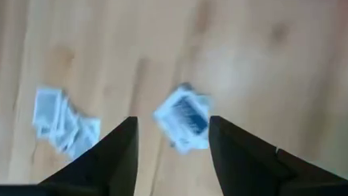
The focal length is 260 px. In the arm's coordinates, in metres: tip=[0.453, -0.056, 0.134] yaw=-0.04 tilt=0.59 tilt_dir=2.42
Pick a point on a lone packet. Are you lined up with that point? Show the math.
Lone packet: pixel (185, 117)
Spot straight below the gripper: (239, 108)
Offset right in the picture ~ -0.049 m
Offset up in the picture ~ -0.011 m
Picture right, in the arm's axes = (cos(yaw), sin(yaw)) = (cos(-0.04), sin(-0.04)) = (0.999, -0.040)
Picture up, in the arm's axes = (-sin(yaw), cos(yaw)) = (0.040, 0.999)
Move = offset right * picture right + offset up * picture up = -0.049 * (0.999, -0.040) + (-0.011) * (0.040, 0.999) = (-0.049, -0.009) m
Goal = tip + move = (0.453, -0.056) + (-0.049, -0.009) = (0.404, -0.065) m
Distance to move = sqrt((-0.049)**2 + (-0.009)**2) = 0.050 m
Lined up (within 0.02 m)? 0.050 >= 0.02, so no
